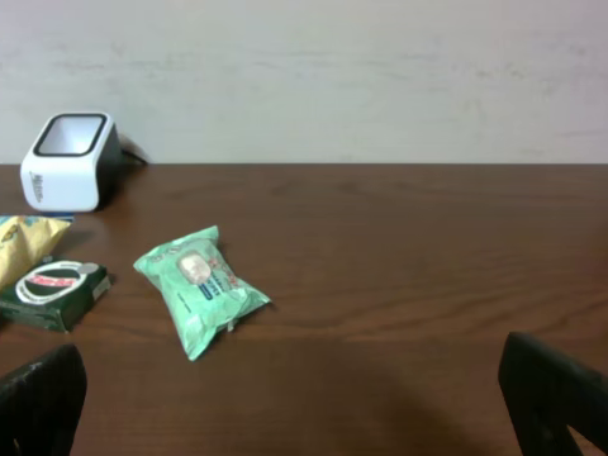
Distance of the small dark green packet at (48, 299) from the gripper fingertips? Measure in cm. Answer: 28.9 centimeters
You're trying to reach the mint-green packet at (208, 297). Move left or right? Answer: left
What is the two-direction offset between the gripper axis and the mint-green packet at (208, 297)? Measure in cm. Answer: left by 5.8 centimeters / down by 10.8 centimeters
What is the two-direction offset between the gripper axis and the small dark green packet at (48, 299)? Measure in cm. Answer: left by 18.3 centimeters / down by 11.3 centimeters
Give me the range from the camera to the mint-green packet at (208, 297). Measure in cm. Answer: 31.4 centimeters
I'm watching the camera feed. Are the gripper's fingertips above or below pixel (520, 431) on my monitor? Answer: above
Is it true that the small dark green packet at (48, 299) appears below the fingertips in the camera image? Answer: no
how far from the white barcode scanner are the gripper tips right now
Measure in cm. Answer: 44.7 centimeters
